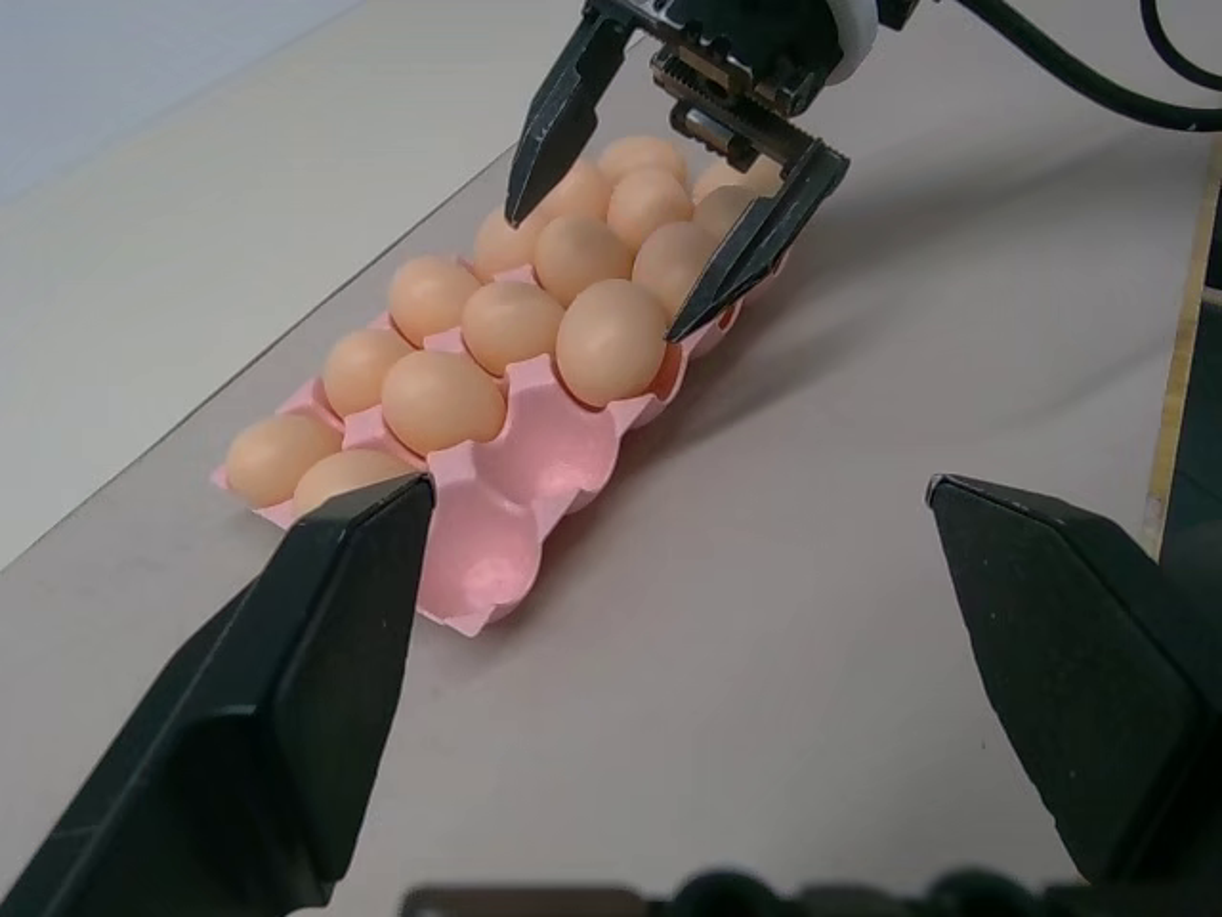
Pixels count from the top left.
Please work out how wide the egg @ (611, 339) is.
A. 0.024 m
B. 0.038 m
B. 0.038 m
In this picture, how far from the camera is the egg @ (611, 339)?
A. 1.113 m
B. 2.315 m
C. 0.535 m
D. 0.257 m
D. 0.257 m
